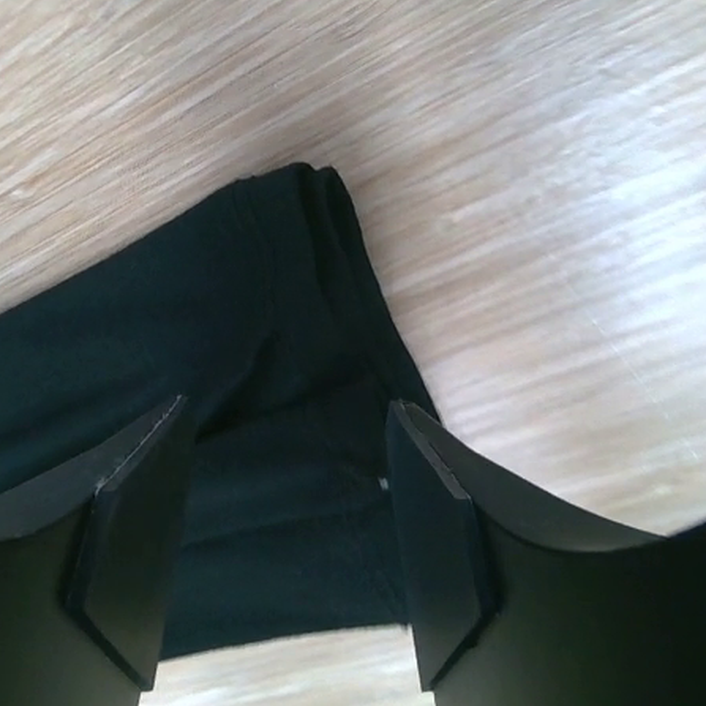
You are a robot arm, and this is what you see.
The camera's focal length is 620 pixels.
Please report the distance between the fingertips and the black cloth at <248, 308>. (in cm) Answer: It measures 4.1 cm.
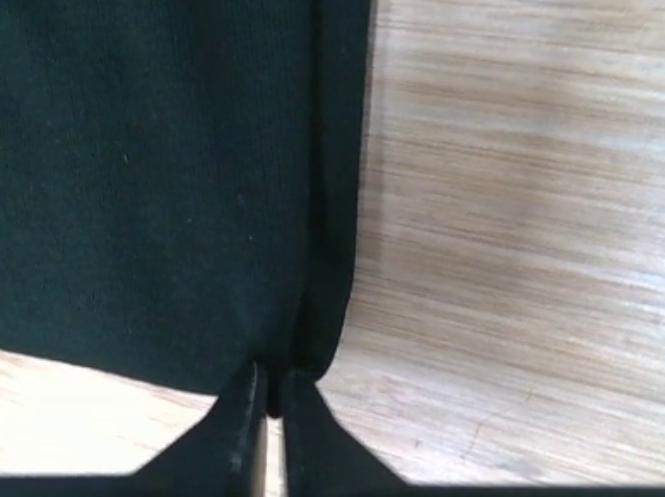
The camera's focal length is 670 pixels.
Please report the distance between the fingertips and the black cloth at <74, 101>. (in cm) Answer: It measures 7.8 cm.
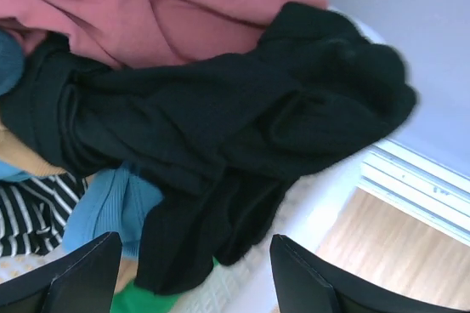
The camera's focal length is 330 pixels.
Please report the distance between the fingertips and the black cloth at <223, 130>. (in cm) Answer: It measures 5.2 cm.
